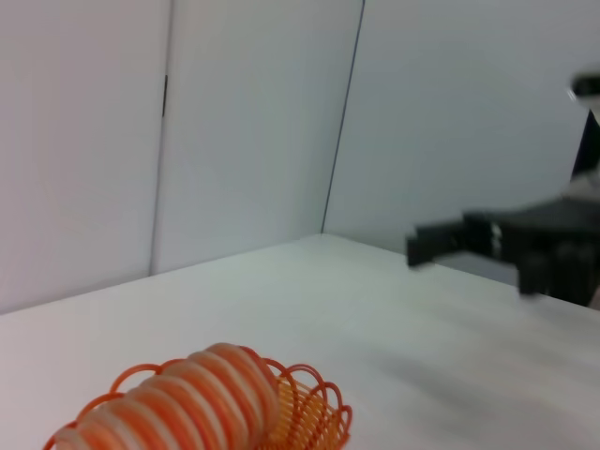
Question: How much more depth does point (498, 363) have than the basket at (318, 414), in inches? A rough figure will do. Answer in JSON.
Answer: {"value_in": 8}

Question: Could you estimate how far point (412, 69) is from the camera, in inches? A rough figure will do. Answer in JSON.
Answer: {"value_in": 37}

Question: What distance is point (172, 344) from the camera at, in inches? A rough figure will do. Answer in JSON.
Answer: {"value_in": 20}

Question: Point (346, 340) vs point (210, 250), which is nearer the lens? Answer in JSON.
Answer: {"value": "point (346, 340)"}

